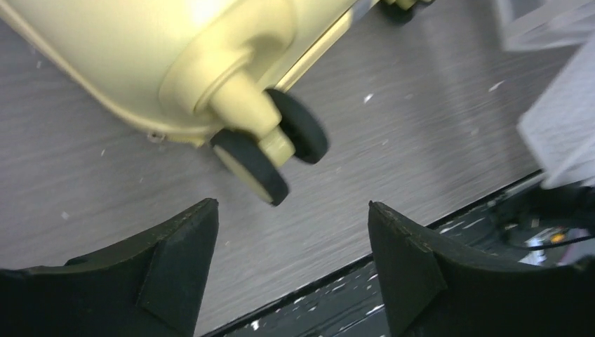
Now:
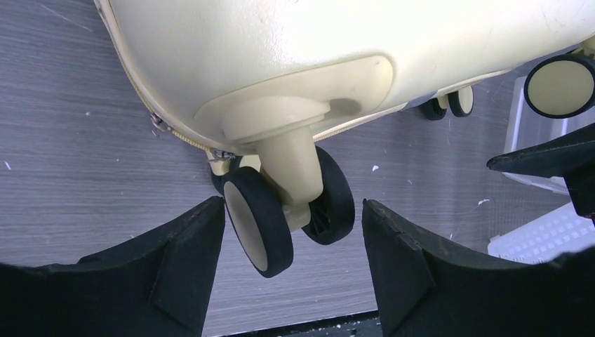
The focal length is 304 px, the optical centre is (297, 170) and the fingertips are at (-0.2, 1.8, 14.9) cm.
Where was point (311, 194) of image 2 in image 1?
[269, 123]
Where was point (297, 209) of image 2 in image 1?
[268, 140]
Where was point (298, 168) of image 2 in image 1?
[246, 107]
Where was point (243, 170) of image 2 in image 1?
[219, 133]
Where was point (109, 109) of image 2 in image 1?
[117, 141]
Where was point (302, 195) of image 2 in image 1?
[262, 126]
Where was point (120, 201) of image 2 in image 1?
[157, 211]
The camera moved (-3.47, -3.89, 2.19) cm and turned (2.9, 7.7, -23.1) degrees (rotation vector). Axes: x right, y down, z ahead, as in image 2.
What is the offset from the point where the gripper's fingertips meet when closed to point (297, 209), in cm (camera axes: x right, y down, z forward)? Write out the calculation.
In image 1: (268, 140)
Lens distortion: small
With the camera's turn undone = (268, 140) rotated by (-2.9, -7.7, 23.1) degrees = (239, 137)
Disparity in y = 137 - 209 = -72 px
Pixels from centre = 137 - 170 = -33 px
Depth = (focal length · move down - pixels from centre · move ahead) / disparity = (304 · (-3.89) - (-33) · 2.19) / (-72) = (-1182.56 - (-72.27)) / (-72) = -1110.29 / (-72) = 15.4 cm
Right of the camera = (x - centre x) · depth / focal length = (297 - 297) · 15.4 / 304 = 0.0 cm
Down from the camera = (y - centre y) · depth / focal length = (209 - 170) · 15.4 / 304 = 2.0 cm
Offset = (right, down, depth) - fingertips = (0.0, 2.0, 15.4) - (-0.2, 1.8, 14.9) = (0.2, 0.2, 0.5) cm
Between the fingers? yes
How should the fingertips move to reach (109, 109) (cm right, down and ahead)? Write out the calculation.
In image 1: (117, 141)
Lens distortion: small
With the camera's turn undone = (117, 141) rotated by (-2.9, -7.7, 23.1) degrees = (86, 72)
Disparity in y = 72 - 109 = -37 px
Pixels from centre = 72 - 170 = -98 px
Depth = (focal length · move down - pixels from centre · move ahead) / disparity = (304 · (-3.89) - (-98) · 2.19) / (-37) = (-1182.56 - (-214.62)) / (-37) = -967.94 / (-37) = 26.2 cm
Right of the camera ≈ -16.4 cm
Down from the camera ≈ -5.3 cm
Offset = (right, down, depth) - fingertips = (-16.4, -5.3, 26.2) - (-0.2, 1.8, 14.9) = (-16.2, -7.1, 11.3) cm
Between the fingers? no
